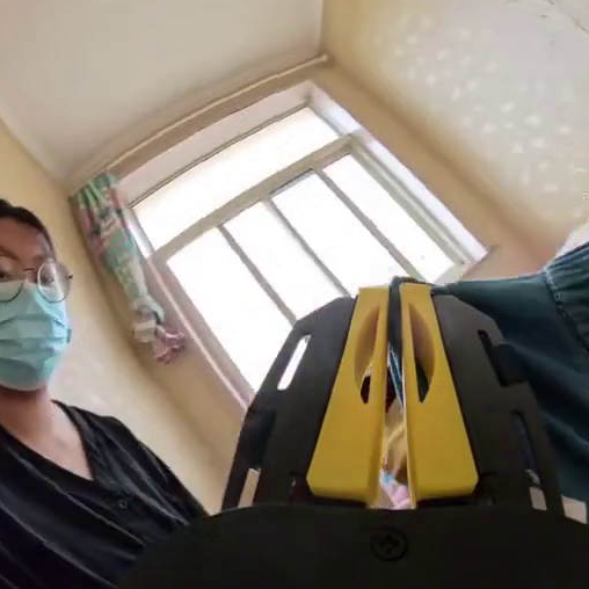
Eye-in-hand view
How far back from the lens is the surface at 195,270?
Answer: 2.10 m
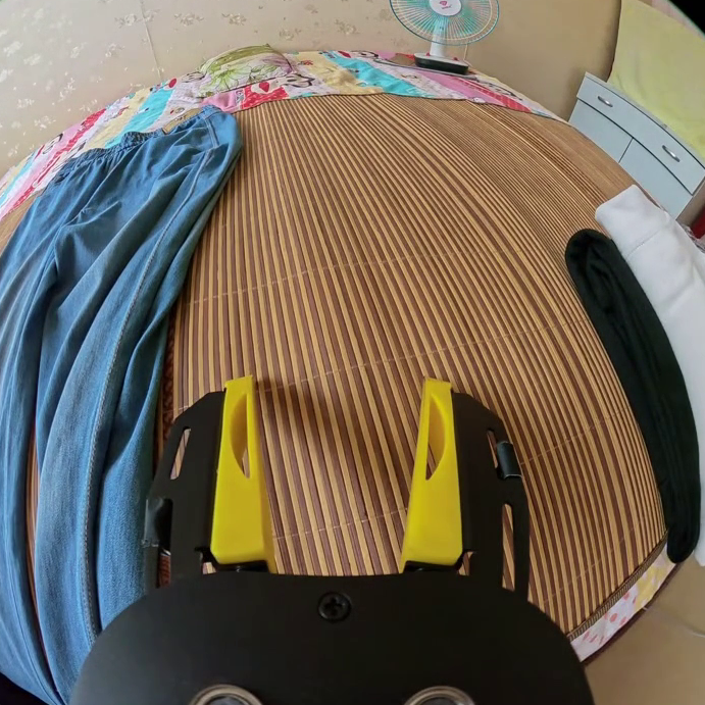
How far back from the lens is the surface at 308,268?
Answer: 0.21 m
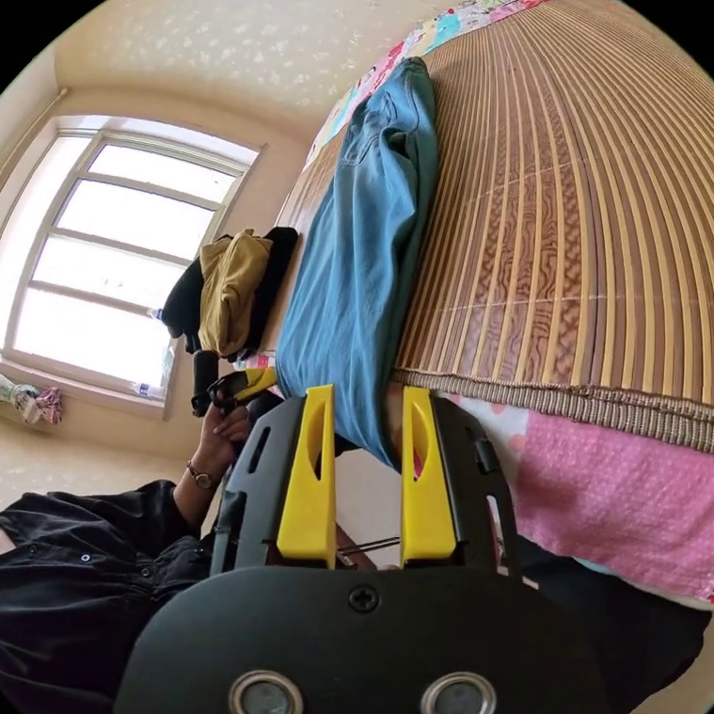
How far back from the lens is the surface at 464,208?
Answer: 0.17 m
